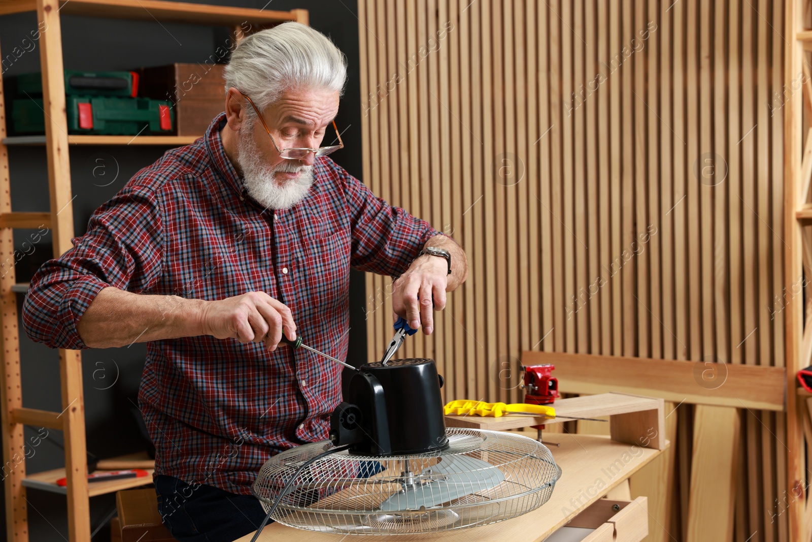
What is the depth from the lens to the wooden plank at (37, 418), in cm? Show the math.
Opposite edges: (11, 414), (63, 421)
True span parallel to the image plane ≈ 20.9 cm
Span in the image = √((63 − 11)² + (421 − 414)²) = 52 px
Focal length ≈ 830 px
Depth = focal length × true span ÷ span in the image = 830 × 20.9 ÷ 52 = 333.6 cm
